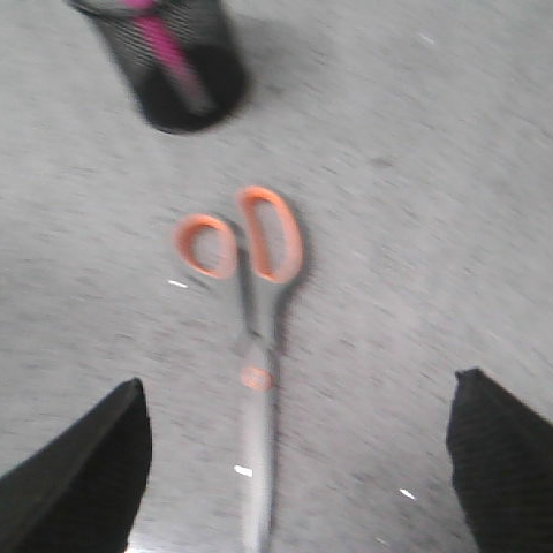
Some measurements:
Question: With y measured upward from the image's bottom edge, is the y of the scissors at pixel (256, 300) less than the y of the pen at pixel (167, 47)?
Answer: yes

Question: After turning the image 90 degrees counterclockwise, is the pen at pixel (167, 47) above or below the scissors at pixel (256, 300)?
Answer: below

